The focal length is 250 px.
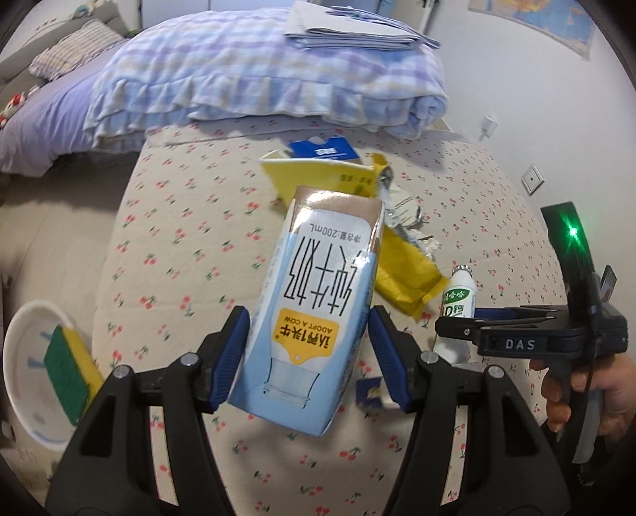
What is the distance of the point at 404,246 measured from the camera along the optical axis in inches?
8.16

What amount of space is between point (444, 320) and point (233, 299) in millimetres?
186

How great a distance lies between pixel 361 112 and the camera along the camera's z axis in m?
0.324

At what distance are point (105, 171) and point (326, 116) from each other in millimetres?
880

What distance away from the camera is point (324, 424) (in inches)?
3.34

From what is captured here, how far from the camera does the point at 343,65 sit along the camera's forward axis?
0.281m

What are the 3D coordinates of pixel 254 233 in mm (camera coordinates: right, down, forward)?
(-55, -16, 247)

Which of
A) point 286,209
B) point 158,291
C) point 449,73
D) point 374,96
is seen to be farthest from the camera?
point 449,73

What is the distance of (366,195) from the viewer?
0.244m

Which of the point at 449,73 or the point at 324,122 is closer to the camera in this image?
the point at 324,122

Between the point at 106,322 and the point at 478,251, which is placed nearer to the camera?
the point at 106,322

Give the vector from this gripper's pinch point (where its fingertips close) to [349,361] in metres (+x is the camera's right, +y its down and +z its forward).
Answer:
(0.018, 0.014, -0.033)

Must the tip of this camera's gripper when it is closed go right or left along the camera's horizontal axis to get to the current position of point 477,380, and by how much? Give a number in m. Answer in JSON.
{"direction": "right", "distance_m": 0.061}

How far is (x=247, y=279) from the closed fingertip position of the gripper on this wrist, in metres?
0.106

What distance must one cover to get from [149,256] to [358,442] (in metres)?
0.261

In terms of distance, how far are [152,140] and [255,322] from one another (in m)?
0.362

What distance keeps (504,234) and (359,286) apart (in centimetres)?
38.8

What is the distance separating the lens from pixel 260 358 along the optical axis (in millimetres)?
99

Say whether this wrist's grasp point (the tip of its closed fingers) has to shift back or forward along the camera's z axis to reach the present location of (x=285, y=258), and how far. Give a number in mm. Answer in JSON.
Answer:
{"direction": "back", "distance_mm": 19}

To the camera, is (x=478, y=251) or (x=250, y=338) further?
(x=478, y=251)

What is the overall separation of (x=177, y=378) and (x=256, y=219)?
0.683ft

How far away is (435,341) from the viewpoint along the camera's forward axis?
21.1cm

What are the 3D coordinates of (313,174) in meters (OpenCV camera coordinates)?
(0.005, -0.071, 0.221)

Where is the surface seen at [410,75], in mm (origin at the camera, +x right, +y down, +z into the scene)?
(154, -264, 276)

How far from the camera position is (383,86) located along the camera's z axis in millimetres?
294

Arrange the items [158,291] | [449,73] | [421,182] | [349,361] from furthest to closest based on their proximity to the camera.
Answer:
[449,73] → [421,182] → [158,291] → [349,361]

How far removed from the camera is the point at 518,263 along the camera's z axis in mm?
293
